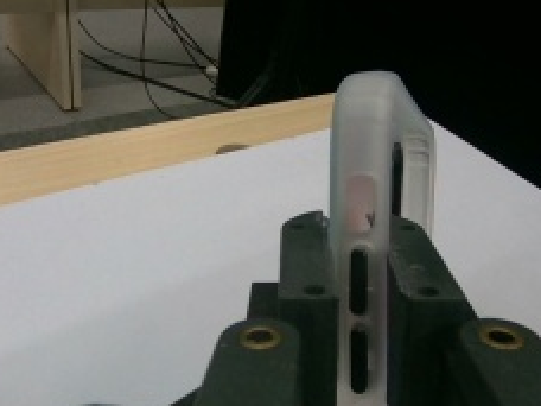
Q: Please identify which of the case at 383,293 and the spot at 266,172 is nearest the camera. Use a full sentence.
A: Of the two, the case at 383,293 and the spot at 266,172, the one nearest the camera is the case at 383,293.
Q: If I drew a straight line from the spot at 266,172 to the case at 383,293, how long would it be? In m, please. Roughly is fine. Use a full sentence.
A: In the real scene, the spot at 266,172 and the case at 383,293 are separated by 0.38 m, point to point.
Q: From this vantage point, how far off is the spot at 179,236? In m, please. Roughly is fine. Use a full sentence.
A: The z-distance from the camera to the spot at 179,236 is 0.38 m.
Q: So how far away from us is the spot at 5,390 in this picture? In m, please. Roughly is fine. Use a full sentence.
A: The camera sees the spot at 5,390 at a depth of 0.26 m.
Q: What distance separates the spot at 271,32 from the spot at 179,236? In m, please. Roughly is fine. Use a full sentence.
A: The segment joining the spot at 271,32 and the spot at 179,236 has a length of 1.23 m.
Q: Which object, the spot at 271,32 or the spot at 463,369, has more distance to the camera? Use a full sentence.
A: Looking at the spot at 271,32 and the spot at 463,369, the one further back is the spot at 271,32.
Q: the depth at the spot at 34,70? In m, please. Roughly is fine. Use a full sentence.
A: From the lens, the spot at 34,70 is about 1.89 m away.
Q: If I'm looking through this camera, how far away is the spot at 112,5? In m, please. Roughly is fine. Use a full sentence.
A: In this image, the depth of the spot at 112,5 is roughly 1.64 m.
